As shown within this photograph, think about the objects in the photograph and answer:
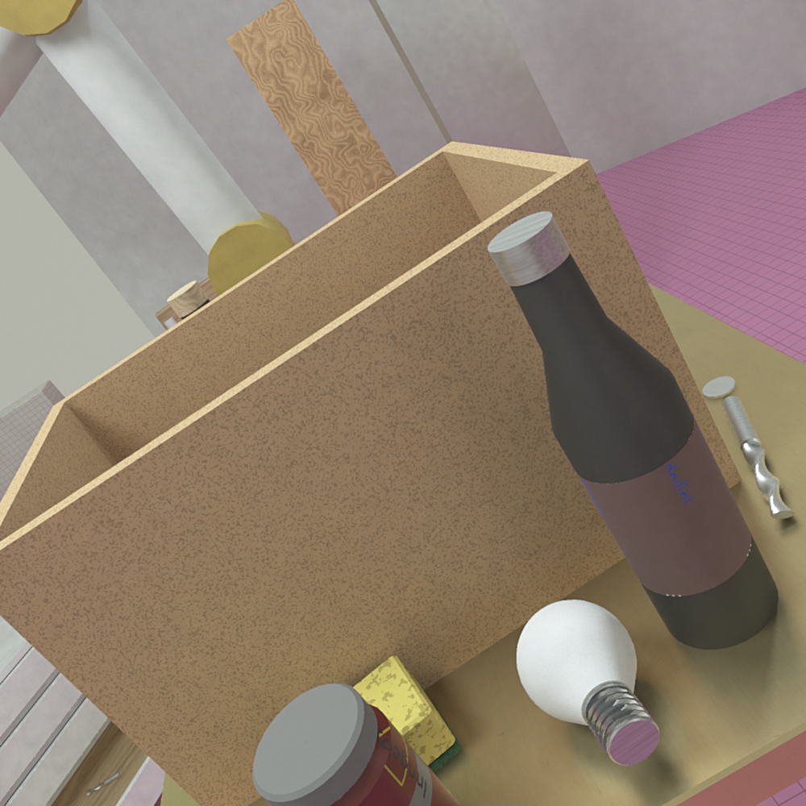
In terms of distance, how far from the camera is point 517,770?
416 millimetres

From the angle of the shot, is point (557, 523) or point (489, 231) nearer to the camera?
point (489, 231)

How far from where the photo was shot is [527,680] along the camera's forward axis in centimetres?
40.2

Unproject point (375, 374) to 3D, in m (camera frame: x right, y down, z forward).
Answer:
(-0.014, -0.015, 0.426)

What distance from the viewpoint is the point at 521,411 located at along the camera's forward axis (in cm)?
45.1

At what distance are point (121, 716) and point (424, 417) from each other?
23.9cm

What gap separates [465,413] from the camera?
1.456 ft

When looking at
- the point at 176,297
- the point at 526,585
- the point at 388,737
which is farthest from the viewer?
the point at 176,297

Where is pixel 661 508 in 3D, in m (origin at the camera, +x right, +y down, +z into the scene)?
(0.116, 0.047, 0.370)

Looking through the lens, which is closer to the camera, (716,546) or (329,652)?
(716,546)

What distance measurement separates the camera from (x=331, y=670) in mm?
480

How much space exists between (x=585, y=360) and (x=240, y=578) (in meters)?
0.224

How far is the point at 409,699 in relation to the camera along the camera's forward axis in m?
0.446

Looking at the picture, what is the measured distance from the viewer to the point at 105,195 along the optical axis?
17.457ft

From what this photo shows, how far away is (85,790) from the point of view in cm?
194.1

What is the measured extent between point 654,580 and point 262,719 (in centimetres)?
24.1

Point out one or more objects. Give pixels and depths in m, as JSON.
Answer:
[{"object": "bottle", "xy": [637, 450], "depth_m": 0.356}]

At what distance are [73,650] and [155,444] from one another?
12.5cm
